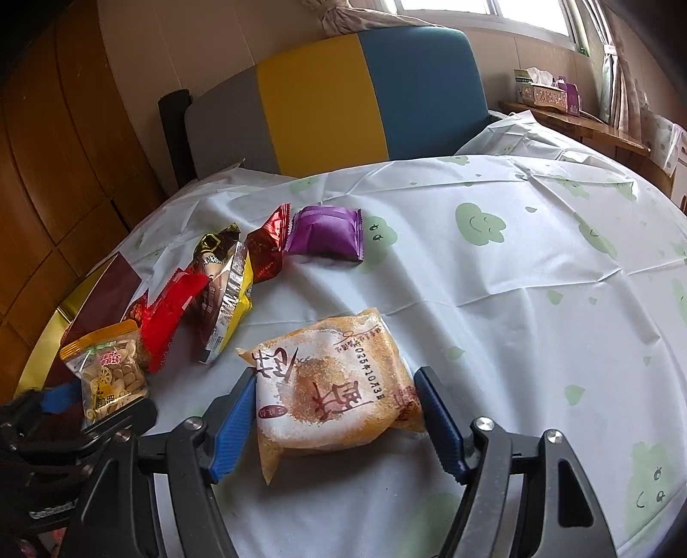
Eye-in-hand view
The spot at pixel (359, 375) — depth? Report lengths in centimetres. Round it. 10 centimetres
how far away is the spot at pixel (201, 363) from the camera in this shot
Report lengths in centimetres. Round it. 16 centimetres
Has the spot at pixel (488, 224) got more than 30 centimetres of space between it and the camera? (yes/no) no
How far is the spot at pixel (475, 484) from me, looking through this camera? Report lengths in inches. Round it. 2 inches
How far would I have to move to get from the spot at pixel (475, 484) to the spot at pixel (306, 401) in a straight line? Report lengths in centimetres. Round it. 7 centimetres
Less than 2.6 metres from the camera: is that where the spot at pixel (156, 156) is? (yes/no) yes
